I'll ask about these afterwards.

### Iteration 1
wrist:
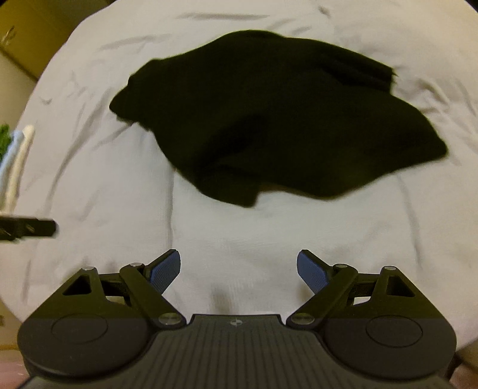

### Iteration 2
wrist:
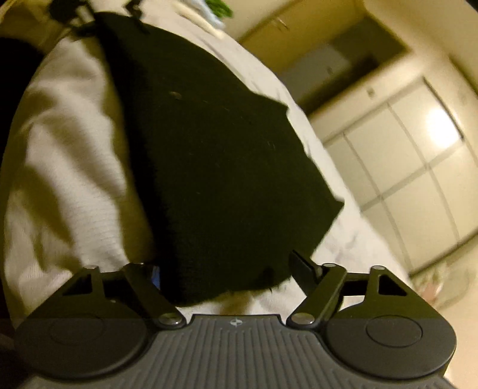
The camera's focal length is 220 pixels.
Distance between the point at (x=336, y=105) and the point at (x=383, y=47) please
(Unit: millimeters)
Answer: 1131
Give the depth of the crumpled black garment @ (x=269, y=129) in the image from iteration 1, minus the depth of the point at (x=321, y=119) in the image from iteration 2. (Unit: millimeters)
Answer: -1910
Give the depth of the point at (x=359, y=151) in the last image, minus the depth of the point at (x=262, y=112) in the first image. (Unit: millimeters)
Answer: 1759
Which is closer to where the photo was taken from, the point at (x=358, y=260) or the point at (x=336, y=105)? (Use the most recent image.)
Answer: point at (x=358, y=260)
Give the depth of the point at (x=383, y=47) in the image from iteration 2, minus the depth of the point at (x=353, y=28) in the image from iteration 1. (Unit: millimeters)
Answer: 1447
